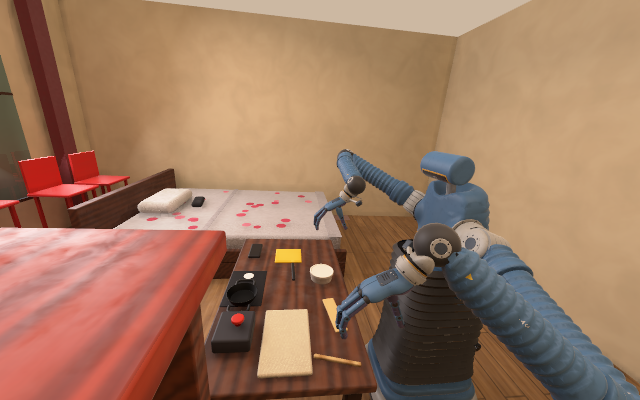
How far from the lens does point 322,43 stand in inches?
128.17

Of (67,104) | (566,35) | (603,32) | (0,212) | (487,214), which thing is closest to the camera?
(487,214)

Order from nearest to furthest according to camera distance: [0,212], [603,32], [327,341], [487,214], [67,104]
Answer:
[327,341], [487,214], [603,32], [0,212], [67,104]

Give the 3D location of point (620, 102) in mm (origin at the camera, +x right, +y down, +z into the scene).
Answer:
(2082, -675, 1693)

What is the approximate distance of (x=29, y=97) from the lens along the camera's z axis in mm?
2564

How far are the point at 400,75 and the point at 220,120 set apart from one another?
262.5 centimetres

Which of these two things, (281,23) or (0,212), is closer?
(0,212)

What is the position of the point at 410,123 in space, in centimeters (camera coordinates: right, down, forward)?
(137.4, -116.2, 370.9)

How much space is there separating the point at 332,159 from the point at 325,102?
823 millimetres

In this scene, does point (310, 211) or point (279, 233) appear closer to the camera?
point (279, 233)

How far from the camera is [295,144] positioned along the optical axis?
3.629 m

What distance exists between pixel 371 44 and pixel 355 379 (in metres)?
3.765

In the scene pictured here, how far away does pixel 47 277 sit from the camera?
0.258 meters

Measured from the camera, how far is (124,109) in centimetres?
325.5

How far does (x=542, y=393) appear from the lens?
4.803 feet

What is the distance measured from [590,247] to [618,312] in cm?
44.5

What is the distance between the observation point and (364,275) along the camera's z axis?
2488 mm

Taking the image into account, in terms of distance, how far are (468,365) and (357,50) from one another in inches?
140.14

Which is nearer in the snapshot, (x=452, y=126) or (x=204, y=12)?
(x=204, y=12)

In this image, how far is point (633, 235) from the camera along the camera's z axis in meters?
1.610

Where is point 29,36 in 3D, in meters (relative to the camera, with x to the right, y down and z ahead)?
(-2.887, -1.625, 2.428)

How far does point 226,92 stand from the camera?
331.8 centimetres

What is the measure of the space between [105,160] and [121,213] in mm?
1567
